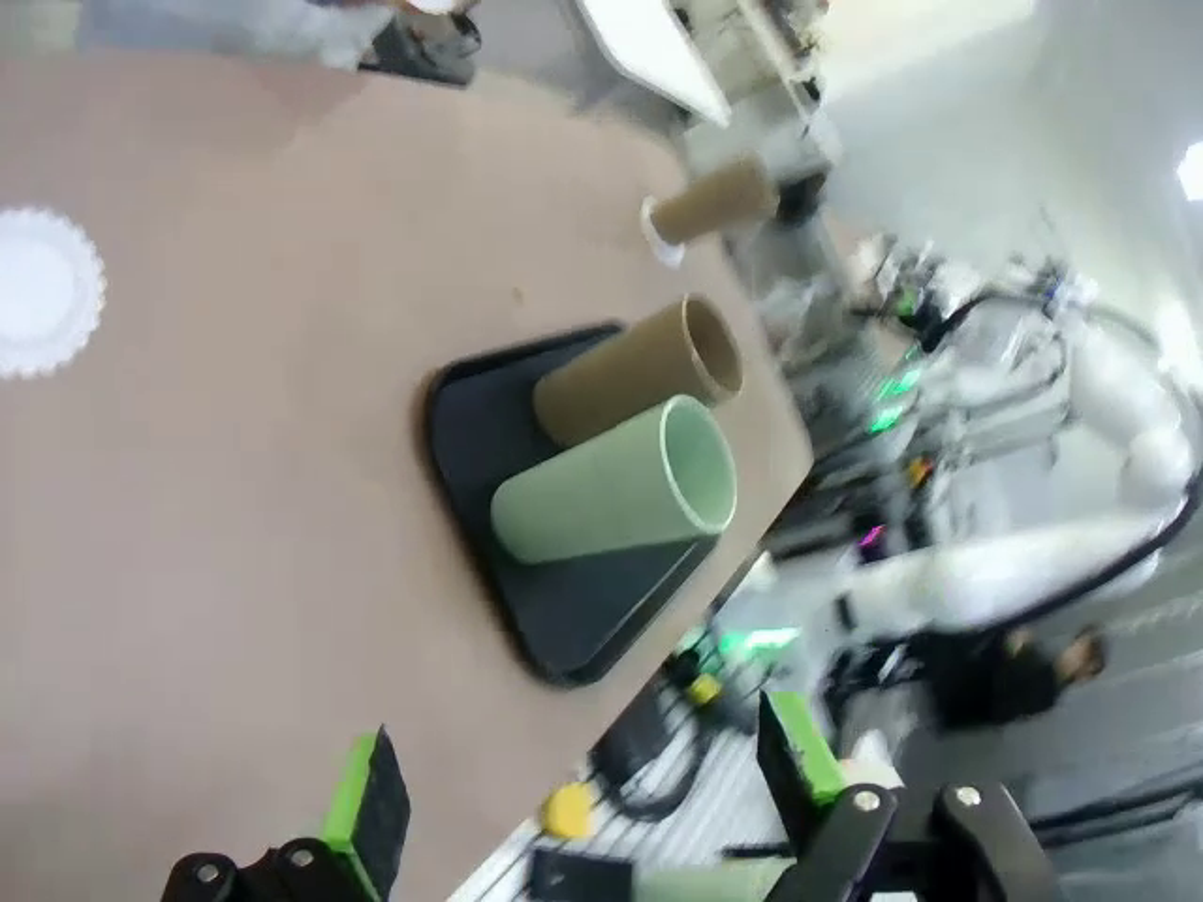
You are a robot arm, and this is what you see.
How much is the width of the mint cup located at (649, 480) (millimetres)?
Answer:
Approximately 72 mm
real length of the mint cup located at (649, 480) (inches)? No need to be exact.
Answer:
Approximately 7 in
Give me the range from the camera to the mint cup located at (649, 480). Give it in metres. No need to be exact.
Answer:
Approximately 0.38 m
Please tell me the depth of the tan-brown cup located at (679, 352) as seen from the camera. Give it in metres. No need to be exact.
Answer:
Approximately 0.46 m
